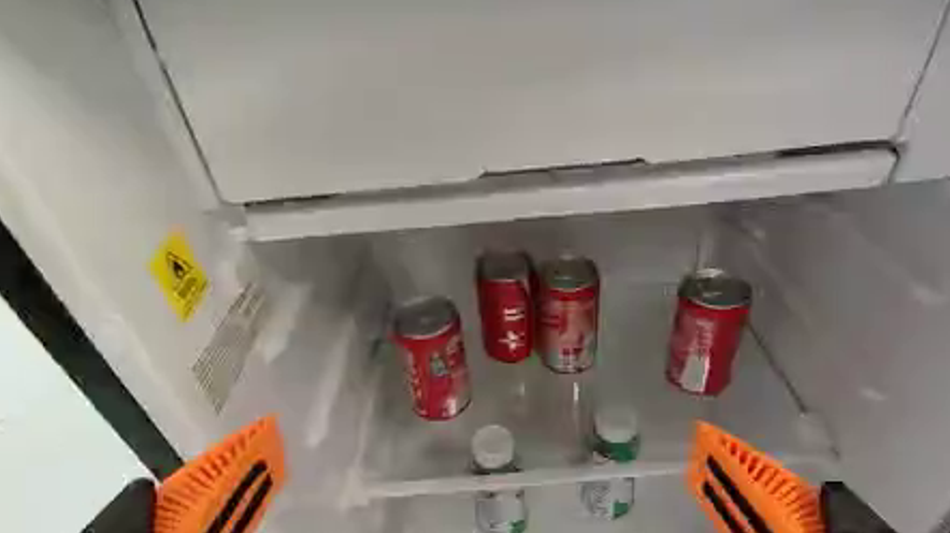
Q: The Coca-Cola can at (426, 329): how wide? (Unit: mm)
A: 49 mm wide.
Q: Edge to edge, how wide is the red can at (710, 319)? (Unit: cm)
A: roughly 5.4 cm
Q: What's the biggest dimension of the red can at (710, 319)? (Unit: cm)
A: around 10.8 cm
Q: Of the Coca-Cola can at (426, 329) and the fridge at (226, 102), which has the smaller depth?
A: It's the fridge.
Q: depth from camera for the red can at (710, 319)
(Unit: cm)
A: I'd say 41.3 cm.
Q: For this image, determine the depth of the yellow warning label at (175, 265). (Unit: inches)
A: Close to 8.9 in.
